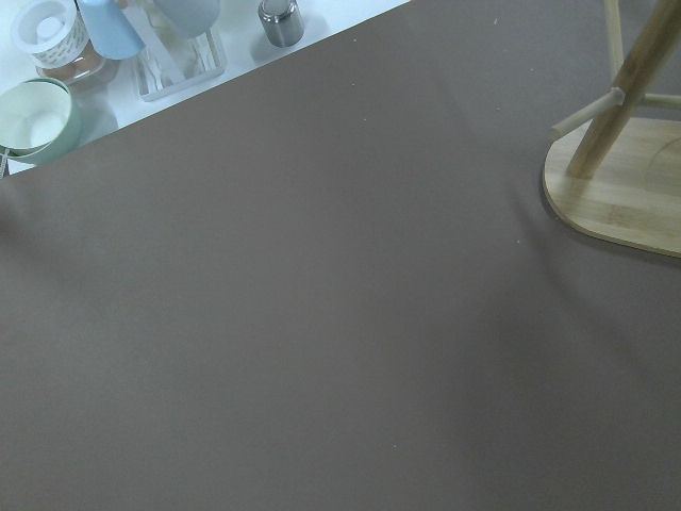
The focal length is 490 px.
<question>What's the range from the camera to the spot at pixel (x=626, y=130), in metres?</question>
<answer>around 0.487 metres</answer>
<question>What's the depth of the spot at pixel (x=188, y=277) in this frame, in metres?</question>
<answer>around 0.526 metres</answer>
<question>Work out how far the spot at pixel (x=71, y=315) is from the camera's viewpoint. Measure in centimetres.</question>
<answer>around 53.5 centimetres</answer>
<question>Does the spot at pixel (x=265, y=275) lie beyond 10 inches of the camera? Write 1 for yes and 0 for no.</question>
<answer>1</answer>
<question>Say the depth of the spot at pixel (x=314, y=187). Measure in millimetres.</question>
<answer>around 534 millimetres</answer>
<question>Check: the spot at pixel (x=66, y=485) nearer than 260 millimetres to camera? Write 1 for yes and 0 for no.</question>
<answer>0</answer>
